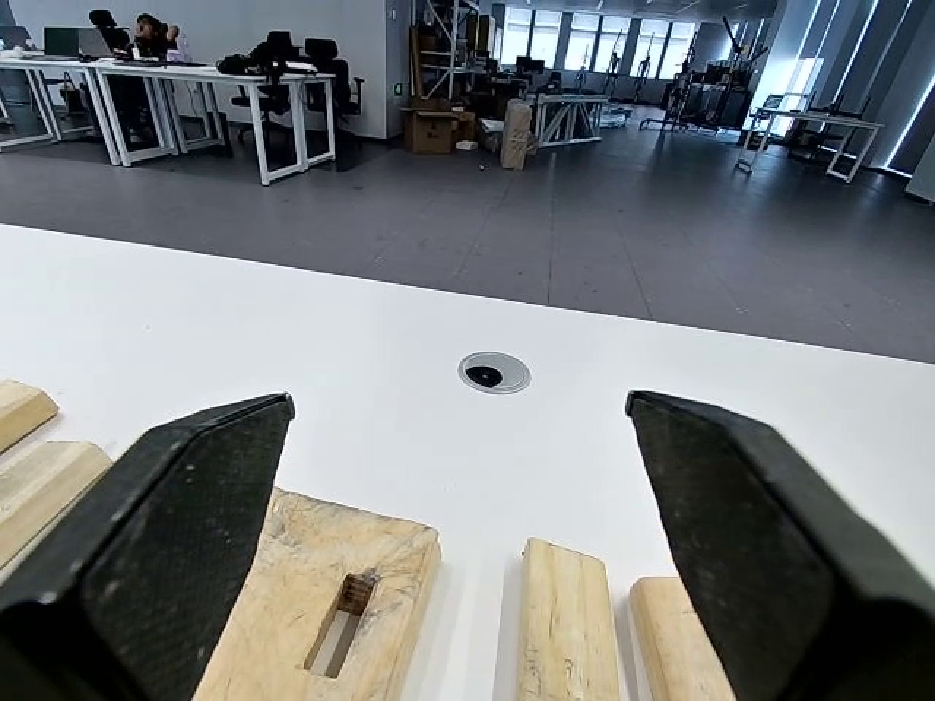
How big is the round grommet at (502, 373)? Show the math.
Real size ≈ 5.8 cm
Edges: (459, 373), (529, 373)
Apparent size = 529 − 459 = 70 px
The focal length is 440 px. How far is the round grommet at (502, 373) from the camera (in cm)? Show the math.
Depth = focal length × real size ÷ apparent size = 440 × 5.8 ÷ 70 = 36.5 cm
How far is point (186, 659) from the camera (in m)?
0.06
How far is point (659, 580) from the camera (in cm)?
19.9
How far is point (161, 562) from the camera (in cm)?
5.9
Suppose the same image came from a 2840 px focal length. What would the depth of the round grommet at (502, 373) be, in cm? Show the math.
Depth = focal length × real size ÷ apparent size = 2840 × 5.8 ÷ 70 = 235.3 cm
